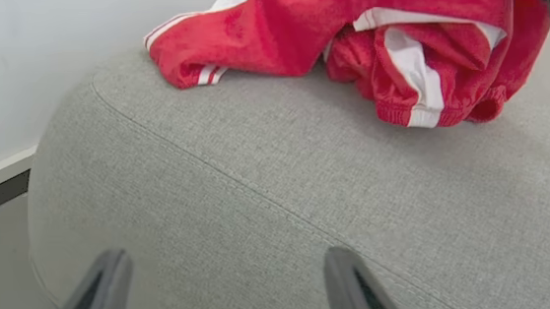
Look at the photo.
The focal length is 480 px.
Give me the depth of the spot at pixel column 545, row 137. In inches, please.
Roughly 17.9 in.

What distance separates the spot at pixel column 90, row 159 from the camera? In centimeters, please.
36.5 cm, roughly.

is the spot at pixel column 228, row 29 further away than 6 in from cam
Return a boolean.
True

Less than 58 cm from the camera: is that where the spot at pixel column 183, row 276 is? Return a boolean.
True

